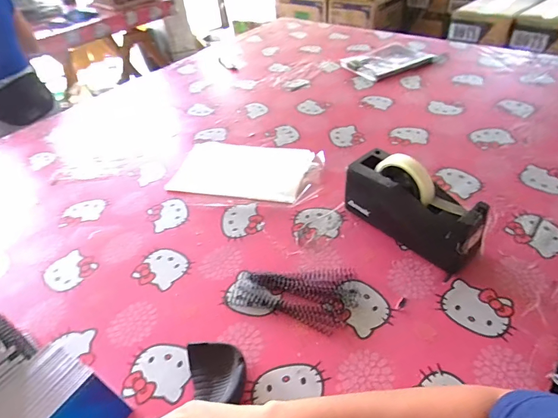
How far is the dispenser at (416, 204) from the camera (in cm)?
53.9
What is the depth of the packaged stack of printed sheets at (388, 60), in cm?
107.6
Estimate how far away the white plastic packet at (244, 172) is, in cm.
72.8
